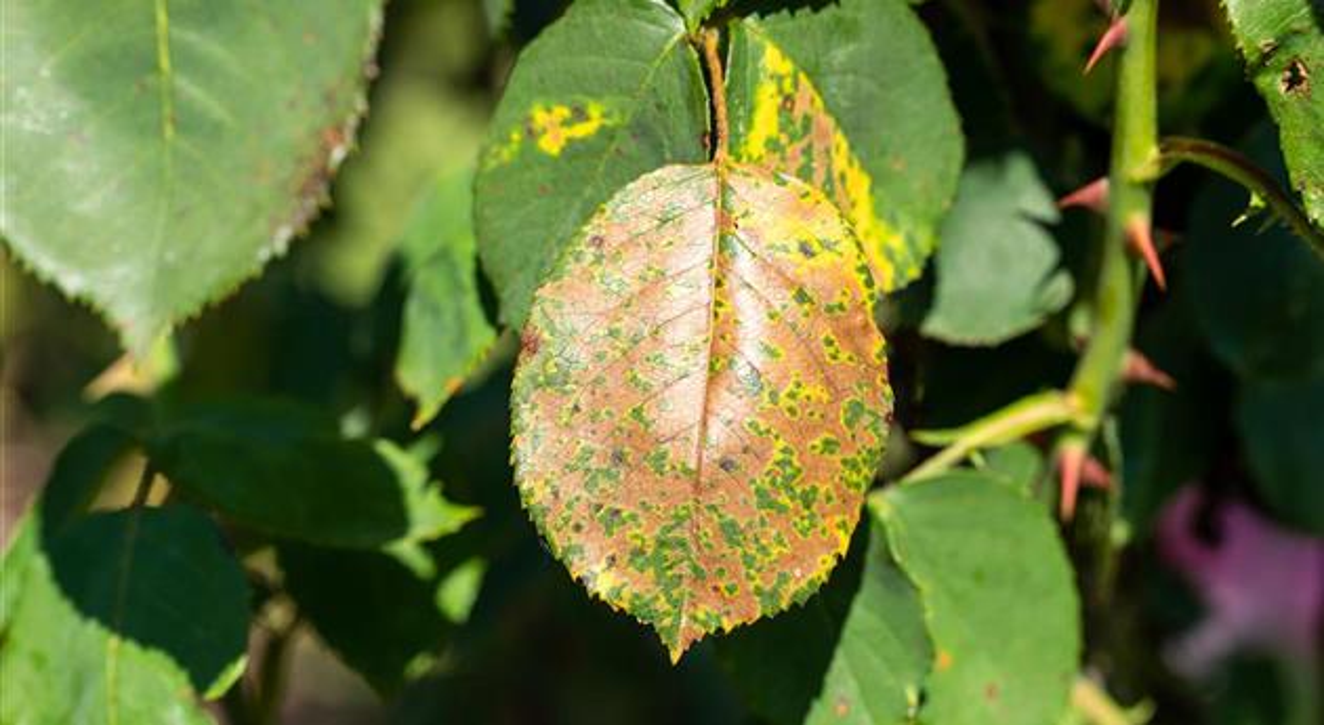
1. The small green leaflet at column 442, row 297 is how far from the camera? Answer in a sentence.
In this image, the depth of the small green leaflet at column 442, row 297 is roughly 35.1cm.
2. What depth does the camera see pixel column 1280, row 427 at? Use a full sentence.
The distance between the camera and pixel column 1280, row 427 comes out to 39.6cm.
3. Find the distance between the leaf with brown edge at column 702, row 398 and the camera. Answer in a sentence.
In camera coordinates, the leaf with brown edge at column 702, row 398 has a depth of 28.6cm.
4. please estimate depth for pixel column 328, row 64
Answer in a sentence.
The camera sees pixel column 328, row 64 at a depth of 31.4cm.
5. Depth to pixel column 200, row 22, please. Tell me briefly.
The camera is separated from pixel column 200, row 22 by 31.3cm.
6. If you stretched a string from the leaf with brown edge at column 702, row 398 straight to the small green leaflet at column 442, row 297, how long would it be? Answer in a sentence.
A straight line from the leaf with brown edge at column 702, row 398 to the small green leaflet at column 442, row 297 would be 7.3cm long.
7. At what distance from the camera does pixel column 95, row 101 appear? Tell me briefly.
From the lens, pixel column 95, row 101 is about 30.8cm away.
